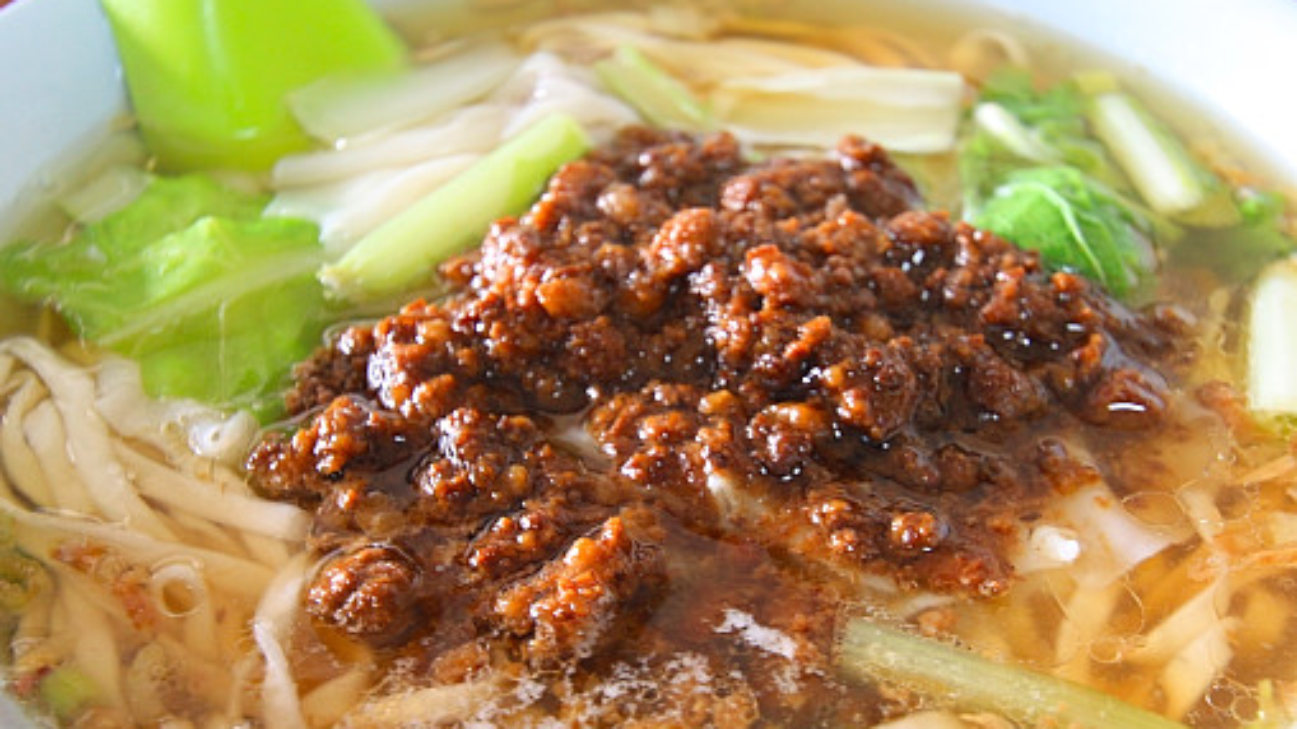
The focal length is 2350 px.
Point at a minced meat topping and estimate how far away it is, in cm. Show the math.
Pixel: (702, 429)
Edges: (266, 490), (1175, 322)
Apparent size = sqrt((1175 - 266)**2 + (490 - 322)**2) = 924 px
True size ~ 10.8 cm
Depth = focal length * true size / apparent size = 2350 * 10.8 / 924 = 27.5 cm
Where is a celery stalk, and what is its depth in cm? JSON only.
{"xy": [1015, 697], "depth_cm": 25.5}
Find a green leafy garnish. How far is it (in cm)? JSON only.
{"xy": [187, 289], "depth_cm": 28.9}
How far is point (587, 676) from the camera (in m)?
0.253
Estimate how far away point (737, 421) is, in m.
0.274
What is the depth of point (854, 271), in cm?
28.5
